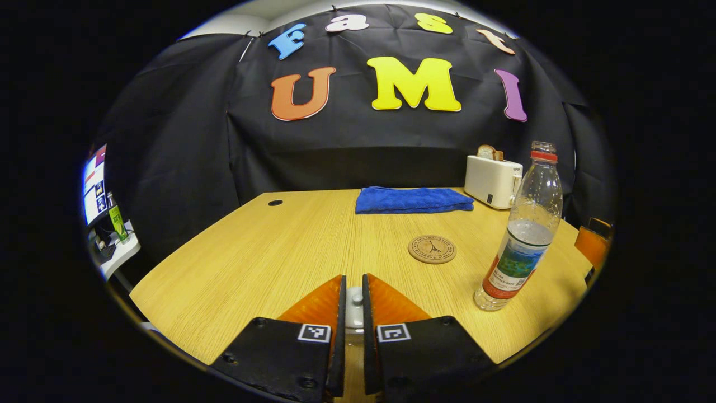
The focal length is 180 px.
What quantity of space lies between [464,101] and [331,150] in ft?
1.744

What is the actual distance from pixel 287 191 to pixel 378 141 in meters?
0.417

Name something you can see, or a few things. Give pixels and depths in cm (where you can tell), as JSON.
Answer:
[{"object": "round coaster", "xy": [432, 248], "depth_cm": 26.5}, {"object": "blue cloth", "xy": [413, 200], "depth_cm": 44.2}, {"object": "counter", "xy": [251, 262], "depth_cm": 24.0}, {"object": "water bottle", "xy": [523, 230]}, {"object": "small white knob", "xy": [357, 299], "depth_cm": 11.5}]

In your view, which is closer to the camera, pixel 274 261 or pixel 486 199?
pixel 274 261

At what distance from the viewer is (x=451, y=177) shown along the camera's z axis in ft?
1.867

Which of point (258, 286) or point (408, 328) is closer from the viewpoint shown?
point (408, 328)

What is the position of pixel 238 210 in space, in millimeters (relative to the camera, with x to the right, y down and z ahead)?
(-383, 25, 476)

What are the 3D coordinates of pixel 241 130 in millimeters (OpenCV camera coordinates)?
(-513, -370, 601)

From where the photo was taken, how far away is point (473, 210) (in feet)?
1.324

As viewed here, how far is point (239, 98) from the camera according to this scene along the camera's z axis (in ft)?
1.790

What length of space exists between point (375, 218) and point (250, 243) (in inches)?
10.88

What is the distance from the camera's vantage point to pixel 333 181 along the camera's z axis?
2.054 ft

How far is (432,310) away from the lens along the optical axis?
151 mm

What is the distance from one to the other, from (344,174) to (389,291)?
53.2 cm

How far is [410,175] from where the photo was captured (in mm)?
583

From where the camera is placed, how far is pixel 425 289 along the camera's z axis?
18.5 cm

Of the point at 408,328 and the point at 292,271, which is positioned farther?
the point at 292,271

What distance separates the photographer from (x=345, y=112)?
0.540 meters
